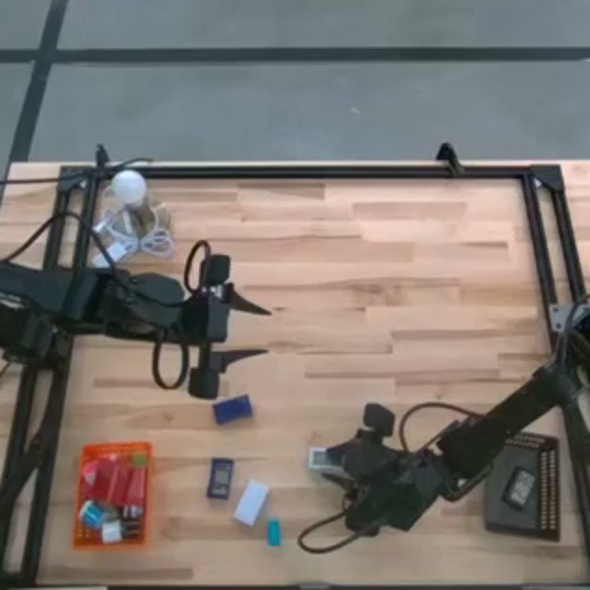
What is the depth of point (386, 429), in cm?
91.5
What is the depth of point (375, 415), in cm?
90.7
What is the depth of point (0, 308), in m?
0.861
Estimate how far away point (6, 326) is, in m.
0.870
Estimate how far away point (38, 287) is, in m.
0.693
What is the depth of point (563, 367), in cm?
67.2
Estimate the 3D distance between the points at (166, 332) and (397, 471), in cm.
38.4
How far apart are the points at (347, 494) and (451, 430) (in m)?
0.193
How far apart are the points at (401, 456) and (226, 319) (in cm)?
34.4
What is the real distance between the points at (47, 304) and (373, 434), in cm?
51.1
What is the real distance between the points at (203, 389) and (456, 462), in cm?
34.8
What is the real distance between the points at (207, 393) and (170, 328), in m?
0.094
